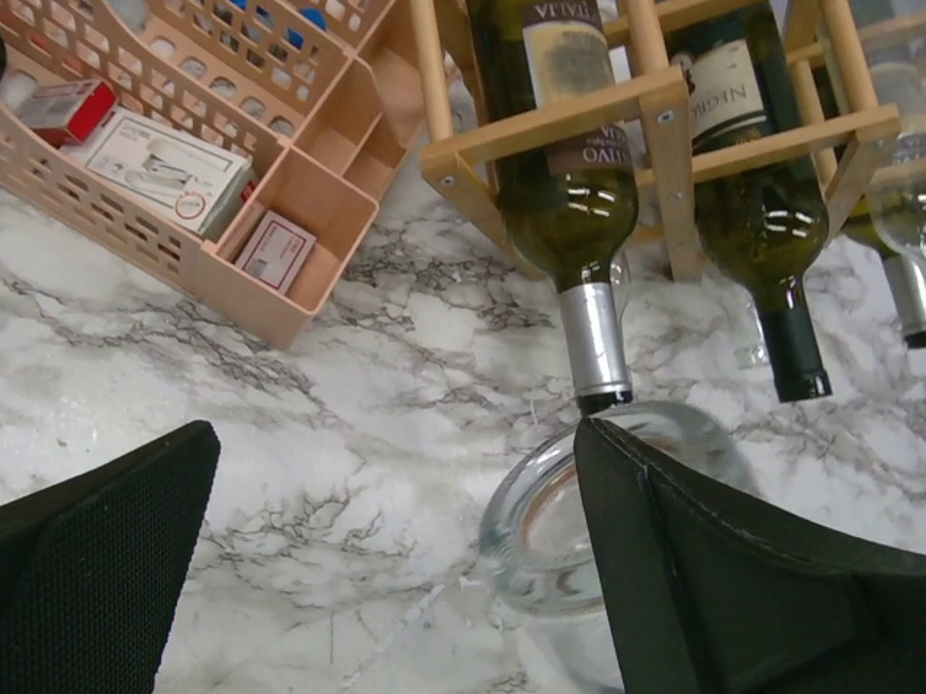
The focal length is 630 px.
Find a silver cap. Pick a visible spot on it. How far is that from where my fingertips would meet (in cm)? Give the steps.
Where the fingertips would meet: pixel (394, 432), depth ≈ 14.9 cm
Silver cap: pixel (588, 309), depth ≈ 32.4 cm
Forward = object depth - fingertip depth = 32.4 - 14.9 = 17.5 cm
Right of the fingertips ≈ 9.1 cm
Down from the fingertips ≈ -4.1 cm
Straight-line distance = √(forward² + right² + down²) = √(17.5² + 9.1² + (-4.1)²) = 20.1 cm
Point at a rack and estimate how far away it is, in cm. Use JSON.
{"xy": [648, 99], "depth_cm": 27.4}
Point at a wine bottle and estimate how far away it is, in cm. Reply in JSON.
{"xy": [566, 199], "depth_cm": 31.9}
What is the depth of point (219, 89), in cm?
44.3
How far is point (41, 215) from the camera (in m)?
0.384
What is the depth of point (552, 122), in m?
0.289
